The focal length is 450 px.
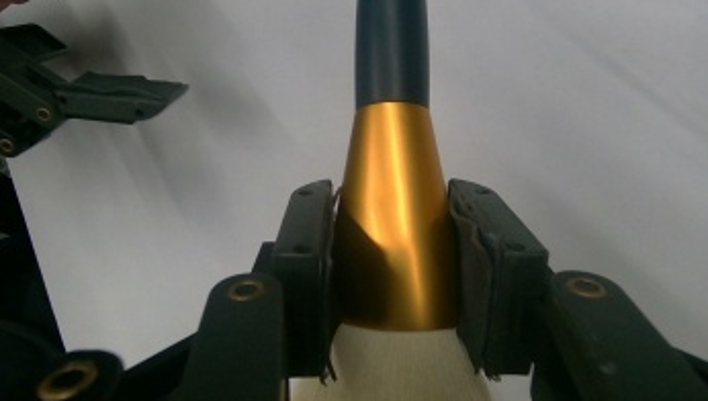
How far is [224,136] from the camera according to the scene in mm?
212

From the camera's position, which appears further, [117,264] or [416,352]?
[117,264]

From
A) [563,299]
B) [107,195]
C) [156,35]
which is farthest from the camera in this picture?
[156,35]

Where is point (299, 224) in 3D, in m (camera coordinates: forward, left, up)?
(0.080, 0.010, -0.004)

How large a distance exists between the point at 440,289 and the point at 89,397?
56 millimetres

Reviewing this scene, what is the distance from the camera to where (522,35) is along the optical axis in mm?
175

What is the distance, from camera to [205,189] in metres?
0.21

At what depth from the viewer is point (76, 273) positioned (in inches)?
8.63

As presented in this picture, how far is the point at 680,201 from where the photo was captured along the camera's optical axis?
0.465ft

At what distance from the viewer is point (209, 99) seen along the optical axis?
0.727ft

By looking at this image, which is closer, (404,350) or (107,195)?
(404,350)

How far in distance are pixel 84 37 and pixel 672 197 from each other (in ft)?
1.02

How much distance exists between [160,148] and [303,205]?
164 mm

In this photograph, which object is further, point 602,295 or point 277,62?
point 277,62

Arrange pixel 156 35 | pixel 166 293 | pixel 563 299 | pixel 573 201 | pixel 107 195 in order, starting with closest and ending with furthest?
pixel 563 299 < pixel 573 201 < pixel 166 293 < pixel 107 195 < pixel 156 35

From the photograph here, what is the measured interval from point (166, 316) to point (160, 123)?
98 millimetres

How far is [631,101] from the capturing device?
0.15 m

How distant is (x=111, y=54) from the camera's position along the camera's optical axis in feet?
0.84

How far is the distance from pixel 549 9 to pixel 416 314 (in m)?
0.15

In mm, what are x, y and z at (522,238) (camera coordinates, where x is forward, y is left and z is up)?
(74, -28, -6)

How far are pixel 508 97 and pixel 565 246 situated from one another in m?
0.06

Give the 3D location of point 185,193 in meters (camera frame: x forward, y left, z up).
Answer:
(0.210, 0.080, 0.003)

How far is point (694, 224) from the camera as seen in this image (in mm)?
139
